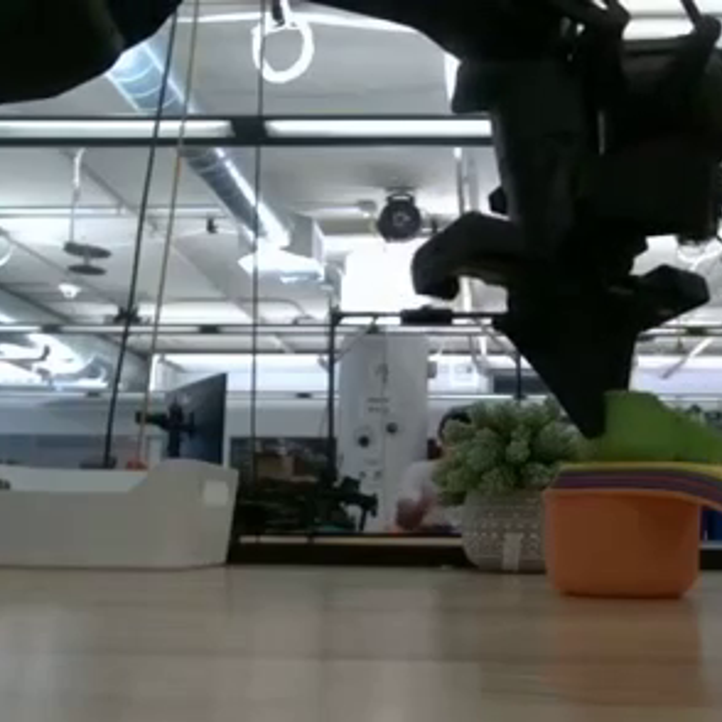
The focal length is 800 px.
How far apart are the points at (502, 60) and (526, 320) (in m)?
0.146
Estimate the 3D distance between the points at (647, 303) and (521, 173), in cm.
9.4
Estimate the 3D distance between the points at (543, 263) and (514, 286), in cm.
2.0
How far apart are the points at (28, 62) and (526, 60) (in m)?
0.259
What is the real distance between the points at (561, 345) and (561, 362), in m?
0.009
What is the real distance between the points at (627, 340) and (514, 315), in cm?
6.4
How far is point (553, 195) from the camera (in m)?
0.409
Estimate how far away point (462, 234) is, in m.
0.354
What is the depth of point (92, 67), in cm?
44.4
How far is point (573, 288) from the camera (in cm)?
38.1
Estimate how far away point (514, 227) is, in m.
0.359
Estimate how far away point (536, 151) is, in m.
0.416
